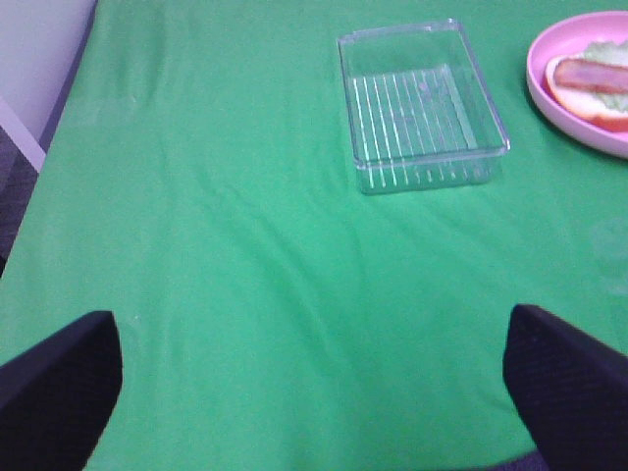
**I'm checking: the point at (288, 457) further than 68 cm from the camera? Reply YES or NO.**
NO

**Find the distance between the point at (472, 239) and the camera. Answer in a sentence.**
The distance from the camera to the point at (472, 239) is 41.5 cm.

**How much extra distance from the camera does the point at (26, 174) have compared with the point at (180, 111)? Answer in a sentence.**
In this image, the point at (26, 174) is behind the point at (180, 111) by roughly 110.4 cm.

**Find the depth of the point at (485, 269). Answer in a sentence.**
In this image, the depth of the point at (485, 269) is roughly 39.8 cm.

